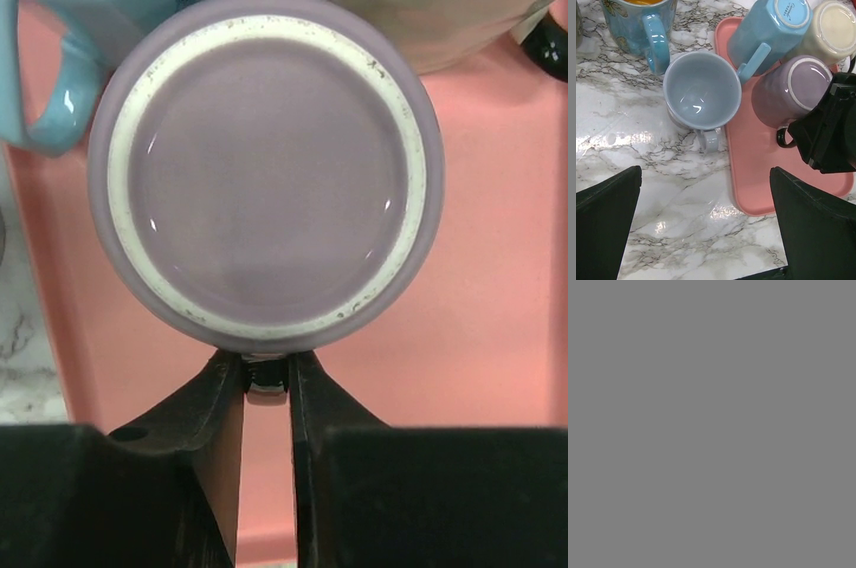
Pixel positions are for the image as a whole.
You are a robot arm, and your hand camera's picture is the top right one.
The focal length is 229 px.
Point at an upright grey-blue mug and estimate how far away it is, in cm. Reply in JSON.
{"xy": [702, 90], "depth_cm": 29.7}
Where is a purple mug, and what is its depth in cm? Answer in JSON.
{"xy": [792, 87], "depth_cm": 28.4}
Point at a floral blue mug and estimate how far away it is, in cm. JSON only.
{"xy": [640, 20], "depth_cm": 22.9}
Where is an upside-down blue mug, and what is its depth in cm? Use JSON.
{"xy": [771, 32], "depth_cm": 26.8}
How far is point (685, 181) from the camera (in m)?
0.326
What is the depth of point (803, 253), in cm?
9.5
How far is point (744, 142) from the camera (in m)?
0.352
